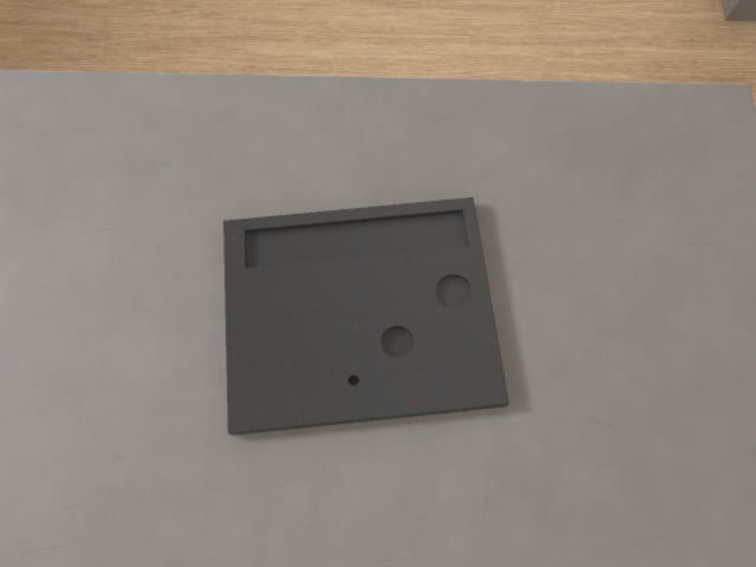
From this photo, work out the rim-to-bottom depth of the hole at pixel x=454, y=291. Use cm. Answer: 0.3
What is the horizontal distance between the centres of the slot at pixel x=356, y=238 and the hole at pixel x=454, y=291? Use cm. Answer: 6.0
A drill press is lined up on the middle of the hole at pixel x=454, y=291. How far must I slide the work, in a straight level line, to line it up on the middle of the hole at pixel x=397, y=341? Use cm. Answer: 4.1
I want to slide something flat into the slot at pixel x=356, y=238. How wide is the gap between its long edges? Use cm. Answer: 2.3
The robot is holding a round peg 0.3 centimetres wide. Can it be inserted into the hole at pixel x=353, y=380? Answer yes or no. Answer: yes
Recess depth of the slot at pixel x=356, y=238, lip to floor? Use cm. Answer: 0.4
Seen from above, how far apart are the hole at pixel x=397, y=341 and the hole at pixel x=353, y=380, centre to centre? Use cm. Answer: 3.0
